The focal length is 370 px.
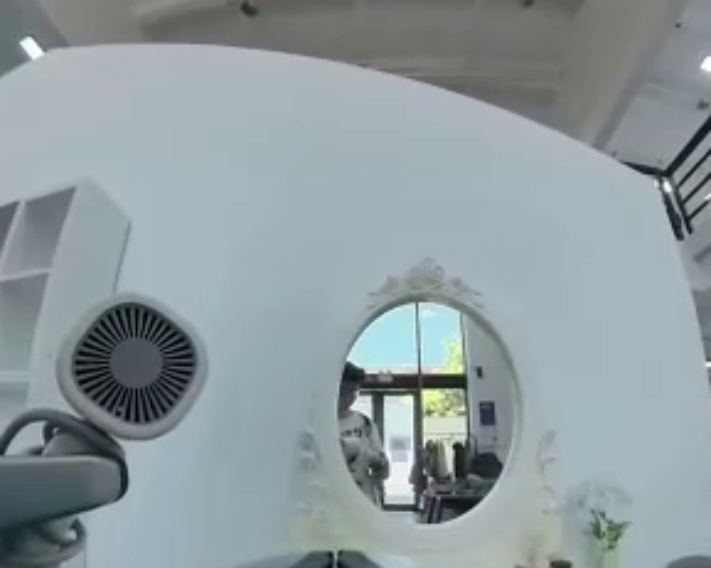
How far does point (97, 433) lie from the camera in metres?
0.14

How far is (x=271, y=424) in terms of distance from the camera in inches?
34.29

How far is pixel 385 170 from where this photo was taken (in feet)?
3.95

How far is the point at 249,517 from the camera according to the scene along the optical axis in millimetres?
773

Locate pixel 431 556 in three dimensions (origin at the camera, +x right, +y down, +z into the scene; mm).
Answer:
(184, 608, 693)

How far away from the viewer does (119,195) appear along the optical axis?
4.232 feet

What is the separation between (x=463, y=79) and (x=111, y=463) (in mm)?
5601

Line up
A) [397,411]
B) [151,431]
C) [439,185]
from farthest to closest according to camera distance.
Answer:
[439,185], [397,411], [151,431]

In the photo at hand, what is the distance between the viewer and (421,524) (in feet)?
2.44

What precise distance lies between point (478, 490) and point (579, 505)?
0.24 m

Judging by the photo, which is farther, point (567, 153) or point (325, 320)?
point (567, 153)

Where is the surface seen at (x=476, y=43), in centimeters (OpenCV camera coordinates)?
(150.1, -305.5, 436.2)

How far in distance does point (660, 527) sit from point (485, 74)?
17.250ft

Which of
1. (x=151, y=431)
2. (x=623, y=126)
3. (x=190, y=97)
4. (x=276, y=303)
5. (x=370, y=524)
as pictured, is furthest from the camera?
(x=623, y=126)

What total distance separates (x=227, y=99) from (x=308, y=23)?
360.8 centimetres

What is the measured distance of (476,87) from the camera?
15.719ft

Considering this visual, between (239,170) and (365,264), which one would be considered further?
(239,170)

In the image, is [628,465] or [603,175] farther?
[603,175]

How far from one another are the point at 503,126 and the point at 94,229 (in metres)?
1.42

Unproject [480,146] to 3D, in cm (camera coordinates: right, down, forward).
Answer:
(42.3, -47.5, 124.5)

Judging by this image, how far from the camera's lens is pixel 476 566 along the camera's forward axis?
677 mm

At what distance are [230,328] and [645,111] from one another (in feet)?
17.62

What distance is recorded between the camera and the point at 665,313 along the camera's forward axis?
953 millimetres
